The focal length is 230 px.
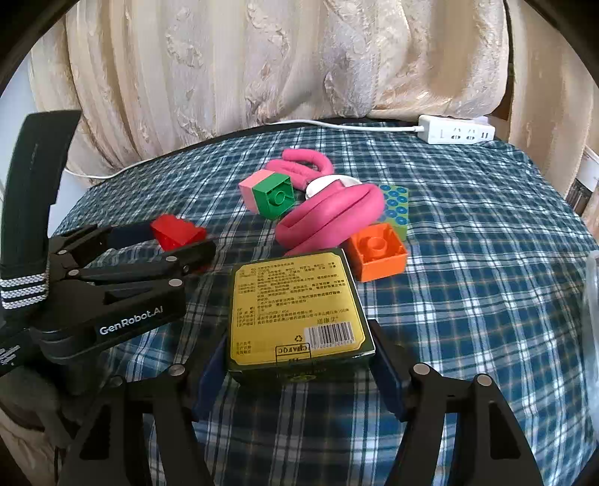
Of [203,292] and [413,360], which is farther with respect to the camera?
[203,292]

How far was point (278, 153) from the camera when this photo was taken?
0.31 meters

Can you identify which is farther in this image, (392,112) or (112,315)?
(392,112)

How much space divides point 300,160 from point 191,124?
349 mm

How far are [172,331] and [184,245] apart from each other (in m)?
0.06

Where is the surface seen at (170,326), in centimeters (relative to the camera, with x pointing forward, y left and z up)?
(14.5, 9.5, -4.6)

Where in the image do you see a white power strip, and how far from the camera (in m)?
[456, 132], 0.276 m

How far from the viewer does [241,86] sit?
0.34m

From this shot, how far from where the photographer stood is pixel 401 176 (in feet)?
0.76

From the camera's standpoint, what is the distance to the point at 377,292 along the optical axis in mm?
144

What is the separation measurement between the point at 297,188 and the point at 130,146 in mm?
529

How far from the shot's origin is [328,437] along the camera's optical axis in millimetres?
92

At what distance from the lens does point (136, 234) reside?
0.16 metres

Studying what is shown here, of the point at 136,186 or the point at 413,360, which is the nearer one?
the point at 413,360

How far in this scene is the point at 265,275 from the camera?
12.0cm

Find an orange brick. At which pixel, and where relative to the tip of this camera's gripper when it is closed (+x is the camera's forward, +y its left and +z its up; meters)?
(377, 253), offset (0.009, -0.047, 0.043)

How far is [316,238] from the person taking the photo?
14.6cm

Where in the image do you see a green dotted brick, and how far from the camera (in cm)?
(395, 208), 17.3 cm

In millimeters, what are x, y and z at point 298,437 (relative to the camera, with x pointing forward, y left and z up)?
(94, 1, -89)

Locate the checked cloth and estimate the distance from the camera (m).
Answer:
[487,280], 0.132 m

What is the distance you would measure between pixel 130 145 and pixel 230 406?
636 millimetres

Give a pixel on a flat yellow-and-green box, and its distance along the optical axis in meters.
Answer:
(295, 299), 0.108 meters
